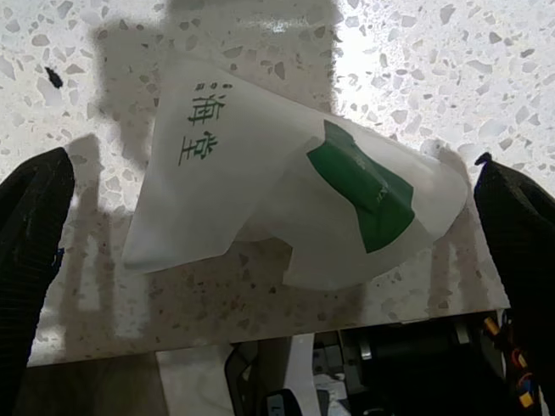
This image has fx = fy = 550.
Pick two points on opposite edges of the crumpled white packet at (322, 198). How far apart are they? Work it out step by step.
Actual span ≈ 7.4 cm
Edge pixels: (148, 160), (451, 227)
Span in pixels = √((451 - 148)² + (227 - 160)²) = 310 px
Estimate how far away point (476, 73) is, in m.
0.147
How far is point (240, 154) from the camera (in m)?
0.116
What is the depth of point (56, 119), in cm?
15.8
